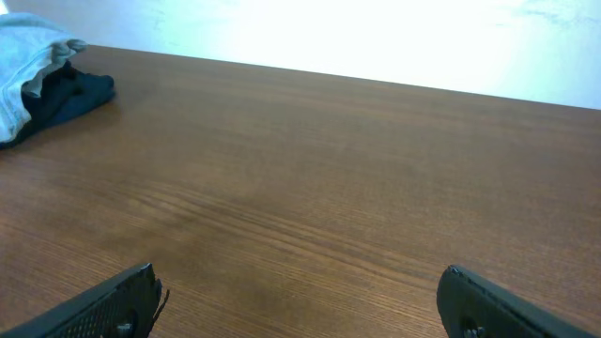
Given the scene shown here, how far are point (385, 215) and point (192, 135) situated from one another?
28.3 cm

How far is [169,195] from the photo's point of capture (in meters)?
0.335

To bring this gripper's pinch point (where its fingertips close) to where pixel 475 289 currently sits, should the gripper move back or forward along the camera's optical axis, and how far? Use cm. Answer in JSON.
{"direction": "back", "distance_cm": 1.8}

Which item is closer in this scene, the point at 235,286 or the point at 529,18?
the point at 235,286

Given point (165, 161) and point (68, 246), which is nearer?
point (68, 246)

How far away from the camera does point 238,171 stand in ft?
1.206

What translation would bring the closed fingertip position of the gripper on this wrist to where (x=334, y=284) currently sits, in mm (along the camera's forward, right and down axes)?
(158, 31, 62)

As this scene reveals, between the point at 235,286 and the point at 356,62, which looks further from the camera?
the point at 356,62

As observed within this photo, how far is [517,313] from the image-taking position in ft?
0.209

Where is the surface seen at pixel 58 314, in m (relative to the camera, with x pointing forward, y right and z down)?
(0.061, -0.048, 0.030)

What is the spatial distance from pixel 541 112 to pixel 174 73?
2.160 feet

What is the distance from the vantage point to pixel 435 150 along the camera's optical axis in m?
0.401

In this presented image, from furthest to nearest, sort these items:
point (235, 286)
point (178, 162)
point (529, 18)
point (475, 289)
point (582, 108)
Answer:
point (582, 108)
point (529, 18)
point (178, 162)
point (235, 286)
point (475, 289)

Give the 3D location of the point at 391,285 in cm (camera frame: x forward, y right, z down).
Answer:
(25.1, 7.7, 9.8)

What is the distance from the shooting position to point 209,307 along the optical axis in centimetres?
23.7

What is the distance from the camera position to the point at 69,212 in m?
0.316

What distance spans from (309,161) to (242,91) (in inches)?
9.22

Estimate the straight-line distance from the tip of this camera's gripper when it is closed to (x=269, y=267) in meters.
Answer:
0.180

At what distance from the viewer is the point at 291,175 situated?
0.363 meters

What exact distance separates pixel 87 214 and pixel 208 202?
12.3 centimetres

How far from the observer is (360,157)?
39.0 cm

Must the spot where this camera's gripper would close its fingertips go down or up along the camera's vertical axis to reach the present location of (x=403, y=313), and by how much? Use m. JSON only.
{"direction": "down", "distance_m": 0.077}

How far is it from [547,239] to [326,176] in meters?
0.224

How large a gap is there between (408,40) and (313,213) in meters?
0.383

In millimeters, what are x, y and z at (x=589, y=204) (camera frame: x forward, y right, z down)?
(325, 313, 39)

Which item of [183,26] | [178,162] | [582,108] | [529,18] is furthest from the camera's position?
[183,26]

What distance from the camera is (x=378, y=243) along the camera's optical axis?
285 mm
